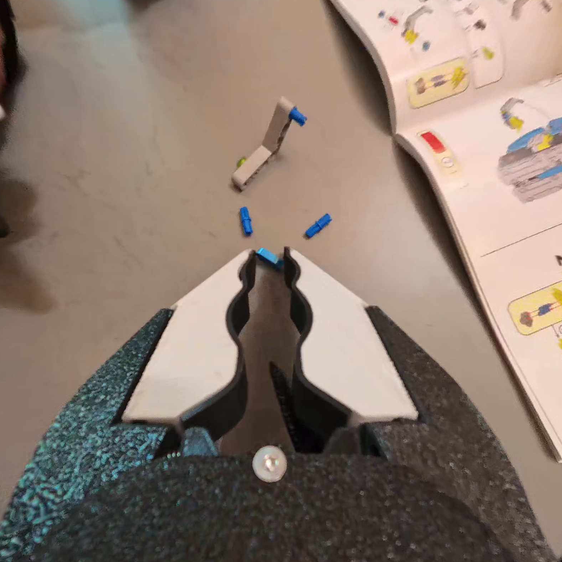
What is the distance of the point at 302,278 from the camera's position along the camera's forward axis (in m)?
0.109

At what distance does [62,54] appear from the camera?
0.582ft

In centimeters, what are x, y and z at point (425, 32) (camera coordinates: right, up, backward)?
(7.8, 13.5, -15.7)

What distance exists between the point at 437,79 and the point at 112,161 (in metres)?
0.189

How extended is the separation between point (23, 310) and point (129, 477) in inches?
6.15

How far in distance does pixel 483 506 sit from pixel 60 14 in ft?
1.009

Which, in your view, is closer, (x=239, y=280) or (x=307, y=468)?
(x=307, y=468)

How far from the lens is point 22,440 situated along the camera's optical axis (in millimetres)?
143

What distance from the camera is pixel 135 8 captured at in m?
0.182

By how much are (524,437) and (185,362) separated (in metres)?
0.169

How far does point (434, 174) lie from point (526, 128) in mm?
54

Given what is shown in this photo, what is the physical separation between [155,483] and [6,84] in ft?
0.826

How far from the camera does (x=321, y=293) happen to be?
0.101 m

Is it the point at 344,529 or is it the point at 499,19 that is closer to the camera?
the point at 344,529

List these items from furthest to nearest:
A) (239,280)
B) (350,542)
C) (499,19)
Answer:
(499,19) → (239,280) → (350,542)

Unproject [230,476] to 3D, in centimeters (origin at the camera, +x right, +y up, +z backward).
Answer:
(-0.9, -3.4, -5.0)

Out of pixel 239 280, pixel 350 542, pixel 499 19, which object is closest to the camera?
pixel 350 542

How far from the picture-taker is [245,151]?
6.61 inches

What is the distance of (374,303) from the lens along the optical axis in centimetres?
15.5

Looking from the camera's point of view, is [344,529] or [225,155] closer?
[344,529]

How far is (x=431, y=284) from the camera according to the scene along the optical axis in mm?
156

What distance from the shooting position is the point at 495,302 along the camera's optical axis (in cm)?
14.9

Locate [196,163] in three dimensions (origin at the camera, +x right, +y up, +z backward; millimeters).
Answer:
(-50, 70, -167)
